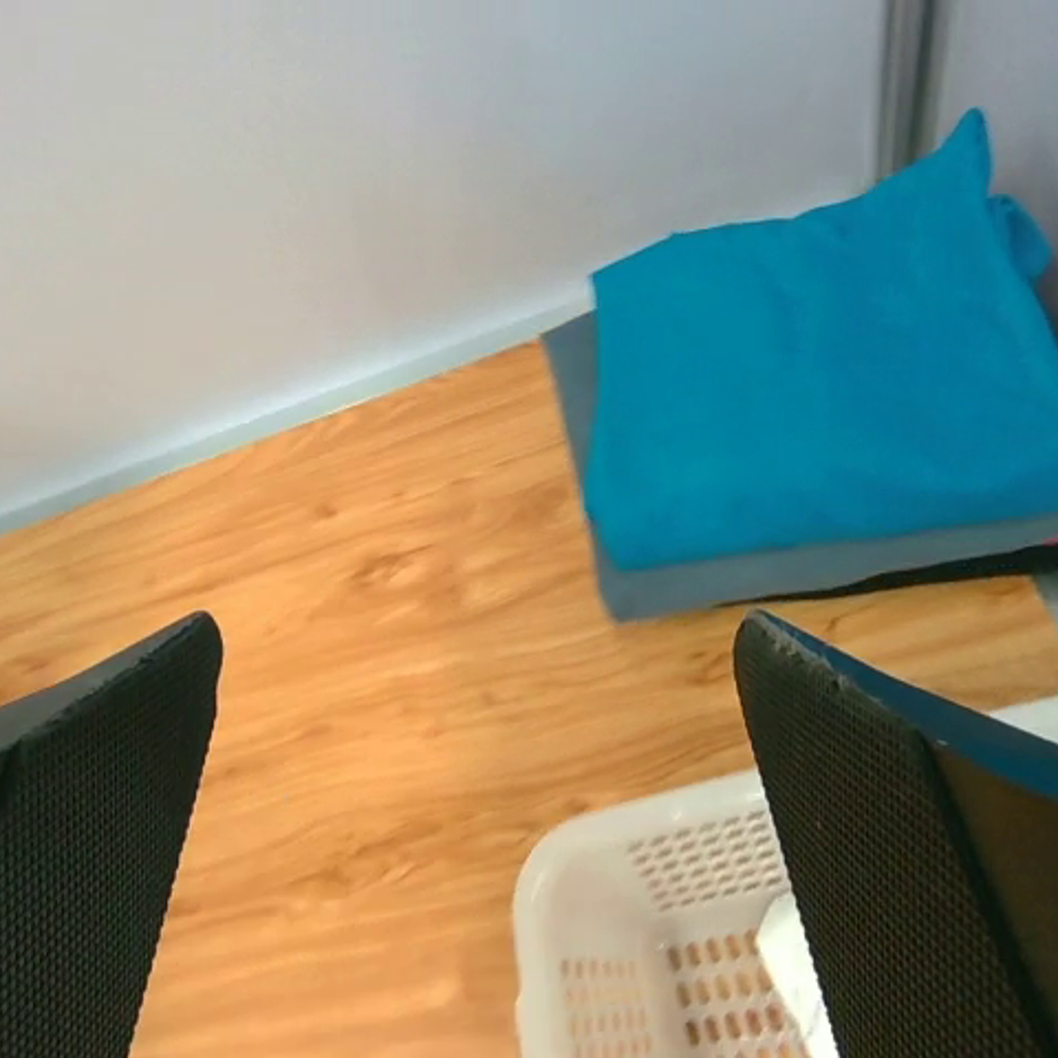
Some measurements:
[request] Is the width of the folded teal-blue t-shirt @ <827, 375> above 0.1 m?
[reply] Yes.
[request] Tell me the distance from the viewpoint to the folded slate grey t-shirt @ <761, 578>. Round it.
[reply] In this image, the depth of the folded slate grey t-shirt @ <761, 578> is roughly 0.41 m.
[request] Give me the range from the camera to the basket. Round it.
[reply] The camera sees the basket at a depth of 0.38 m.
